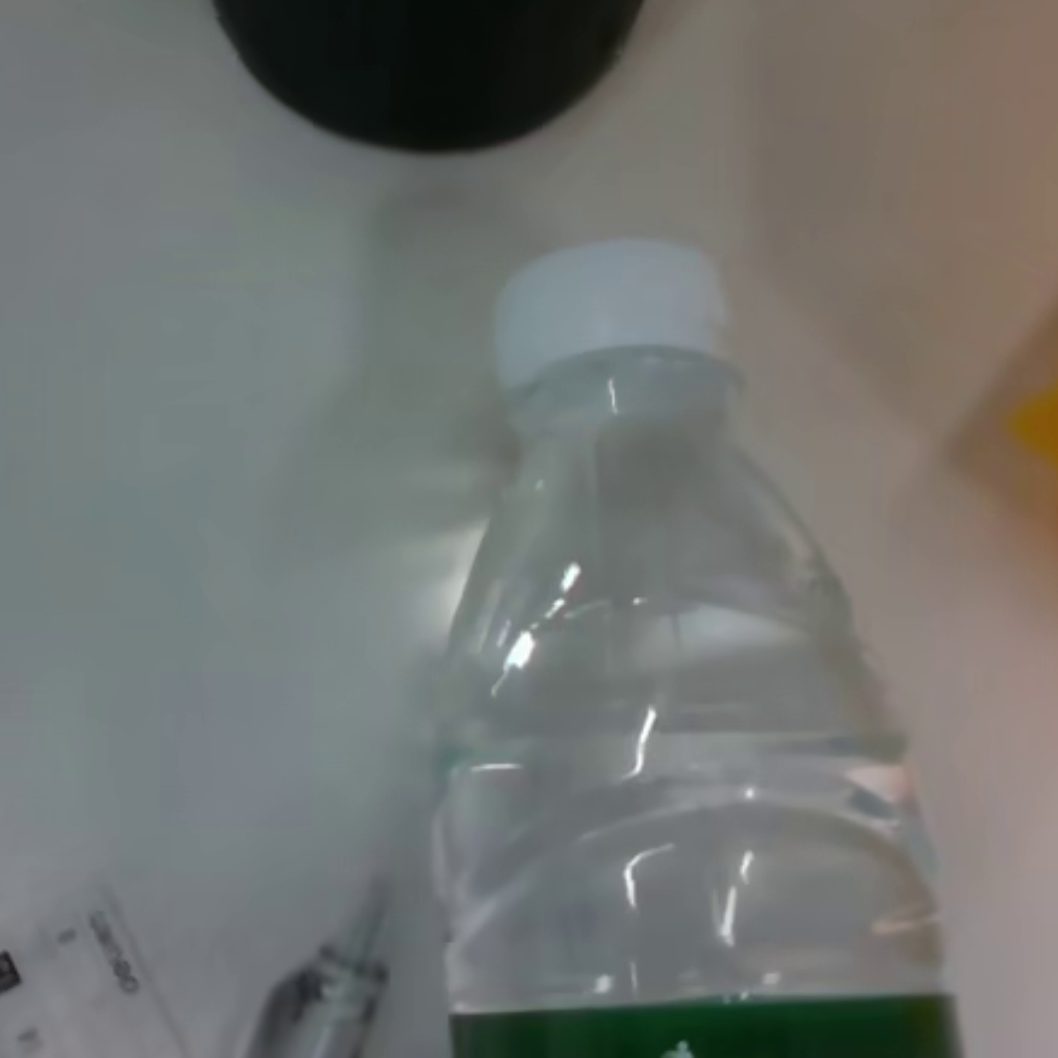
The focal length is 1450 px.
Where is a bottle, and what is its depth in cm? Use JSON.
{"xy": [406, 22], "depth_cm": 21.4}
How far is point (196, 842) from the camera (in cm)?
22.9
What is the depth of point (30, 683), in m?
0.23
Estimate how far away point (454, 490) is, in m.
0.24
